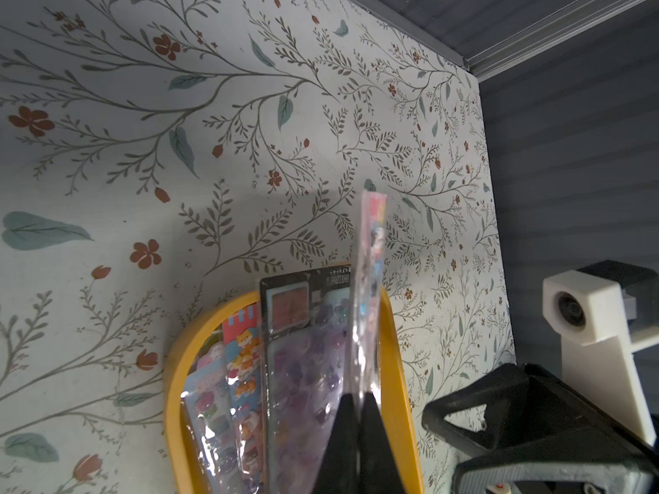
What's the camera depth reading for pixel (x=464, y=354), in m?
The camera is separated from pixel (x=464, y=354) by 0.440 metres.
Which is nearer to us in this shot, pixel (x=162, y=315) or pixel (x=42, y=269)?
Between pixel (x=162, y=315) and pixel (x=42, y=269), the lens is nearest to pixel (x=42, y=269).
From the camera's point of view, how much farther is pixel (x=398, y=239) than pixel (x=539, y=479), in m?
Behind pixel (x=539, y=479), at a greater camera distance, sits pixel (x=398, y=239), by 0.225 metres.
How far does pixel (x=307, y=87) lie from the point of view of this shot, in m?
In this image, the depth of pixel (x=307, y=87) is roughly 0.280 metres.
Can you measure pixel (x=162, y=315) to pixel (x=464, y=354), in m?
The straight-line distance between pixel (x=162, y=315) and pixel (x=464, y=354) is 0.420 metres.
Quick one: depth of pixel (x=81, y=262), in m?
From the lens, pixel (x=81, y=262) is about 0.171 metres away.
